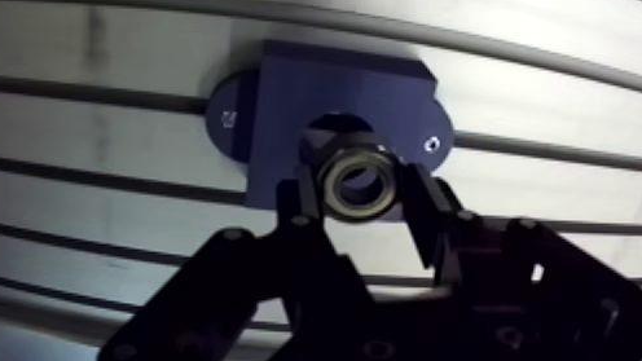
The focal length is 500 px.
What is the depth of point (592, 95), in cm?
22.7
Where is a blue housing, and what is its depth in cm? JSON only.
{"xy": [285, 108], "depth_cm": 20.8}
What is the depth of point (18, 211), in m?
0.268
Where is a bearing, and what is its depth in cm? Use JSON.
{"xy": [360, 184], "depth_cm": 18.7}
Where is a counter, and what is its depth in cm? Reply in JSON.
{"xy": [52, 43], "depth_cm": 22.0}
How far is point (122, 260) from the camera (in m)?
0.282
